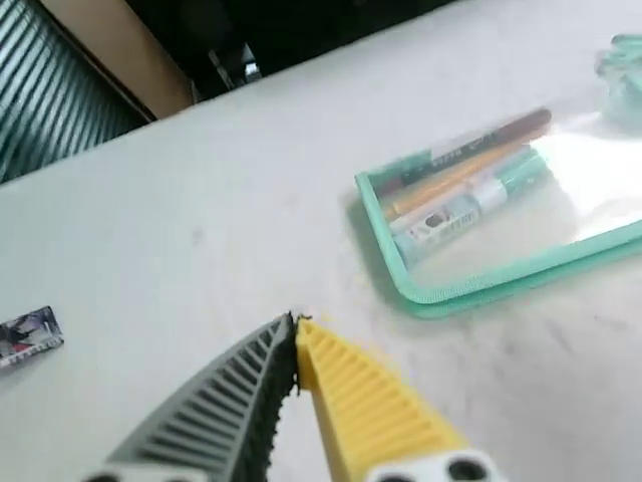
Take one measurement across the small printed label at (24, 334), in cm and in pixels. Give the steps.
Actual size: about 3.3 cm
Endpoints: (18, 317), (32, 355)
Size in pixels = sqrt((32 - 18)^2 + (355 - 317)^2) = 40 px
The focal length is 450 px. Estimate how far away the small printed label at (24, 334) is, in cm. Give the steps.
Distance from the camera = focal length * actual size / size in pixels = 450 * 3.3 / 40 = 37.1 cm
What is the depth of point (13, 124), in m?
0.73
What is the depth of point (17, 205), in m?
0.51
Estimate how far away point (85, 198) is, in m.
0.47
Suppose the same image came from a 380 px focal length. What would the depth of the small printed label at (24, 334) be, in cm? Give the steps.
Distance from the camera = focal length * actual size / size in pixels = 380 * 3.3 / 40 = 31.4 cm
